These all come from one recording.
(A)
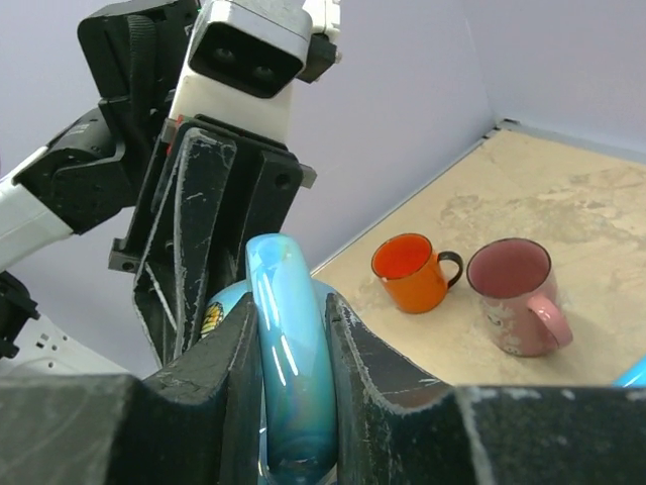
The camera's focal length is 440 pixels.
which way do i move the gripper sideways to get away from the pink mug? Left
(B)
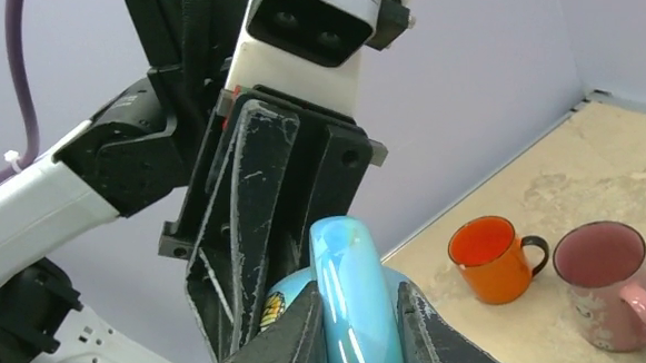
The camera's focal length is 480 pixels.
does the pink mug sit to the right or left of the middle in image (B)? Right
